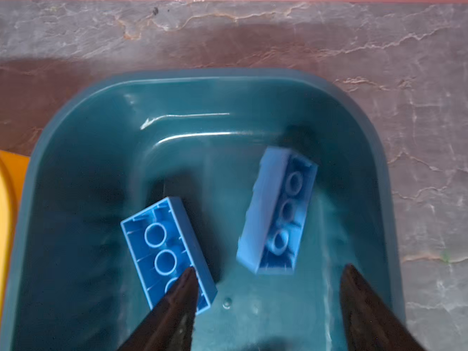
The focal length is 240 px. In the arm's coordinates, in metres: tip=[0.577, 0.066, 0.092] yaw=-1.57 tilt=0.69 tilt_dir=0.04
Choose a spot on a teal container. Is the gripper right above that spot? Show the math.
Teal container: at (153, 136)
Spot straight below the gripper: (265, 260)
Offset right in the picture ≈ -0.075 m
Offset up in the picture ≈ 0.069 m
Picture right, in the arm's axes = (cos(yaw), sin(yaw)) = (cos(-1.57), sin(-1.57)) = (0.001, -1.000)
Picture up, in the arm's axes = (-sin(yaw), cos(yaw)) = (1.000, 0.001)
Move = offset right × picture right + offset up × picture up = -0.075 × (0.001, -1.000) + 0.069 × (1.000, 0.001) = (0.069, 0.075) m
New position = tip + move = (0.577, 0.066) + (0.069, 0.075) = (0.646, 0.141) m
Length of the move = √(0.069² + 0.075²) = 0.102 m
Lined up (within 0.02 m)? 0.102 ≥ 0.02, so no
